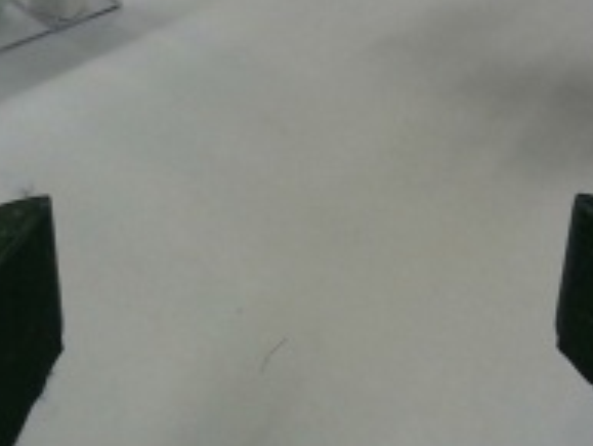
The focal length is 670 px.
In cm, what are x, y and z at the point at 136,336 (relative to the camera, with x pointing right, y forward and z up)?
(-4.6, 18.9, -3.2)

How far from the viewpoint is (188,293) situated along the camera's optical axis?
20.4 centimetres

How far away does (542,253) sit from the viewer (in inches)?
9.98

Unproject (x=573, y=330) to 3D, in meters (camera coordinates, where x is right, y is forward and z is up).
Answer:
(0.039, 0.099, -0.015)

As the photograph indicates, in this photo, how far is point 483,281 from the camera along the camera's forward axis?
9.31 inches

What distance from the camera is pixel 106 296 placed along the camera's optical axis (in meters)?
0.196

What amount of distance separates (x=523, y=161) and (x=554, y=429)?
0.424 ft

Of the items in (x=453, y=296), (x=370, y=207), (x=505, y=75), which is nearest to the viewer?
(x=453, y=296)

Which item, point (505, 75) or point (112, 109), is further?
point (505, 75)

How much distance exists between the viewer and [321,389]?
0.191 meters

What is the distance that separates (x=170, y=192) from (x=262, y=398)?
8.3cm

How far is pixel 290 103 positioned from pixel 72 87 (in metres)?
0.091

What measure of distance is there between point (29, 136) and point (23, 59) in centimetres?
5.0

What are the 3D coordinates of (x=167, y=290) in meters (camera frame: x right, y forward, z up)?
(-0.040, 0.203, -0.020)

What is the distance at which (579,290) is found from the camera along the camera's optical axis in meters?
0.097

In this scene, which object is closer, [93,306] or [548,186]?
[93,306]

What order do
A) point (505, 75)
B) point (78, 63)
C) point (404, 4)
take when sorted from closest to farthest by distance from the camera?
point (78, 63), point (505, 75), point (404, 4)

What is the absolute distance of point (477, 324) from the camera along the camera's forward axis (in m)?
0.222

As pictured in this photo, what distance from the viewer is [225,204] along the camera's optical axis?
23.4 cm

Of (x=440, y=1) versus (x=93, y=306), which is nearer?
(x=93, y=306)

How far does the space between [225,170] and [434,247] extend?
8.1cm

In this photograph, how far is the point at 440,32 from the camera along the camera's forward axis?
36.4cm

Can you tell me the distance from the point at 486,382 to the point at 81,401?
0.118 m
